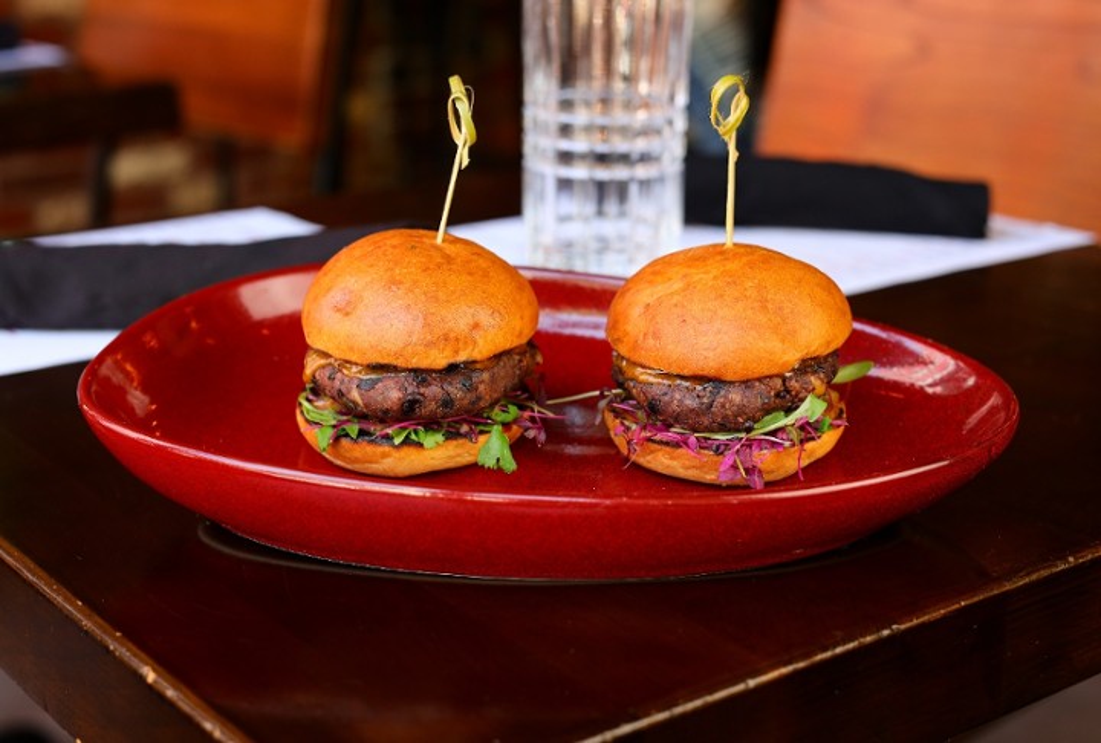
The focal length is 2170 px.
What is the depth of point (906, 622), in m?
0.591
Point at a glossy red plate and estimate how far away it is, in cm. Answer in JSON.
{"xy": [560, 491], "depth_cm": 65.2}
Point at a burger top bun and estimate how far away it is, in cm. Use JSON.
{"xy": [418, 303], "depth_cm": 65.5}
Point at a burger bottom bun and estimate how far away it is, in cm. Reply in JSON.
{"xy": [708, 460], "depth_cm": 64.3}
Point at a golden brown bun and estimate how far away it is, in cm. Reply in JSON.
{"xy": [727, 314], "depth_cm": 64.5}
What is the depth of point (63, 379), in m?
0.791
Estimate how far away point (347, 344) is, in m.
0.659
